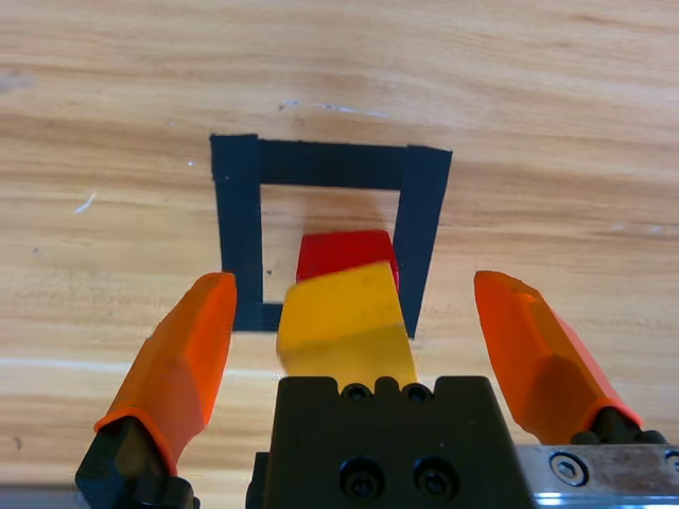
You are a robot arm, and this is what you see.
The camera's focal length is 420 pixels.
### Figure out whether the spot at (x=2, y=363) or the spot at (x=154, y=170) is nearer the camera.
spot at (x=154, y=170)

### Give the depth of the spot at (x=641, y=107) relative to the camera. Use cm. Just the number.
17.0

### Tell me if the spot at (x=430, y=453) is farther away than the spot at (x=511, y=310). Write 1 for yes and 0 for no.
0

